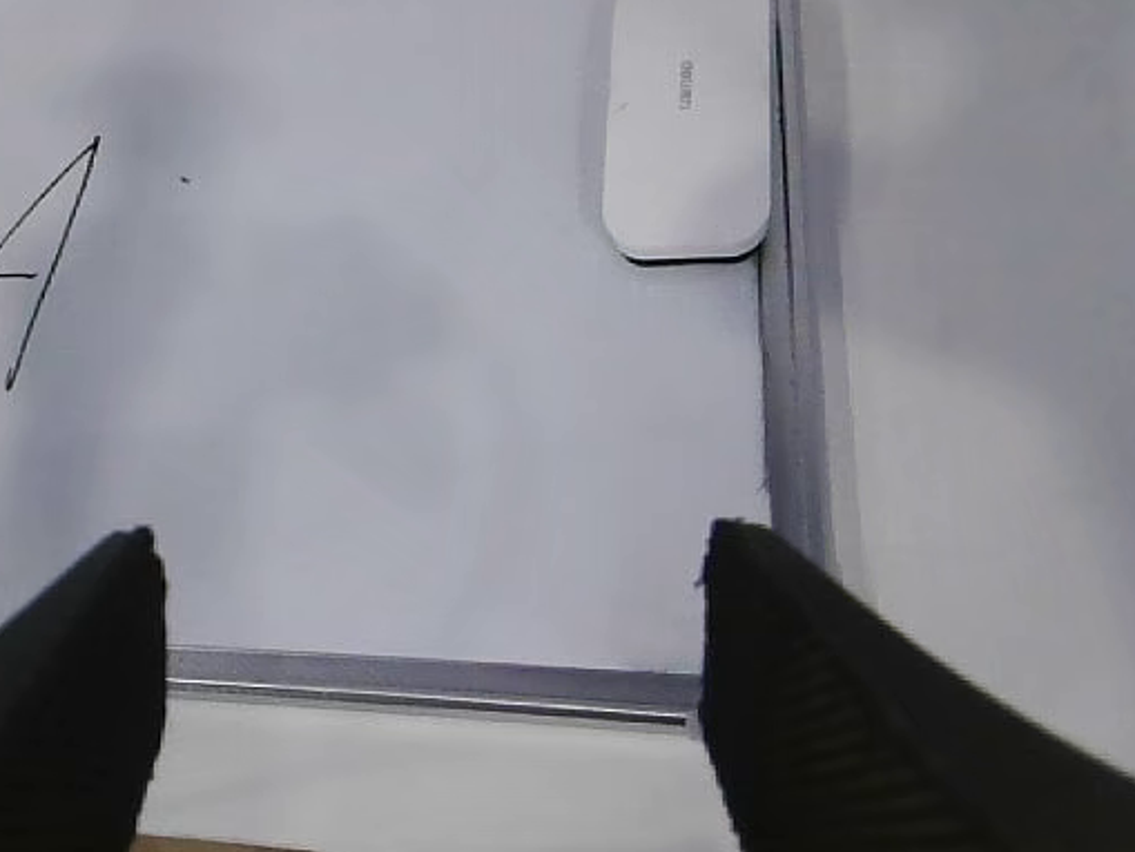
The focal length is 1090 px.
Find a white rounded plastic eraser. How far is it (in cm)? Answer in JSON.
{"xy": [687, 110], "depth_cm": 42.5}
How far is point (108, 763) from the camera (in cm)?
10.0
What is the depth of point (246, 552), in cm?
43.9
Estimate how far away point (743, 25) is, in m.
0.44
